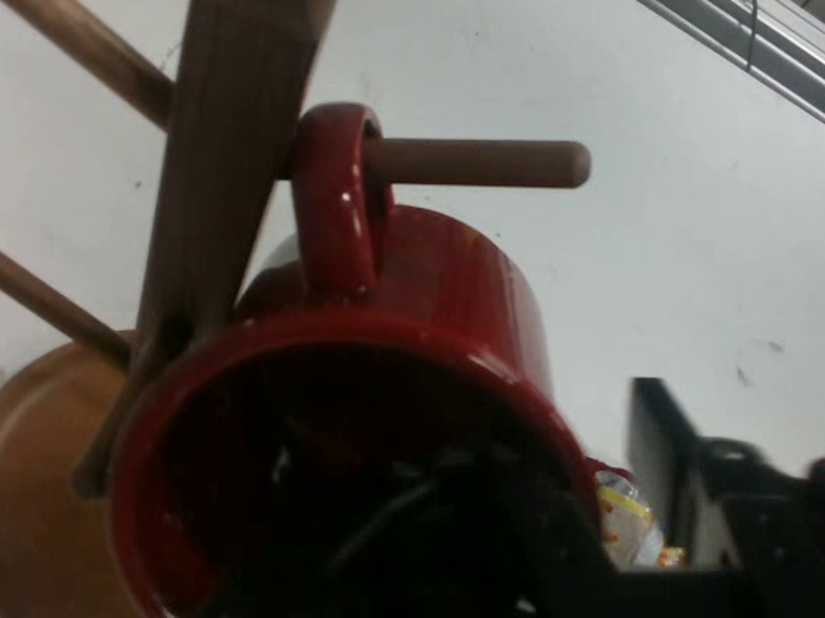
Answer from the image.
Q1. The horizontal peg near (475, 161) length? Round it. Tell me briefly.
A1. Physically, the horizontal peg near (475, 161) is about 4 centimetres in length.

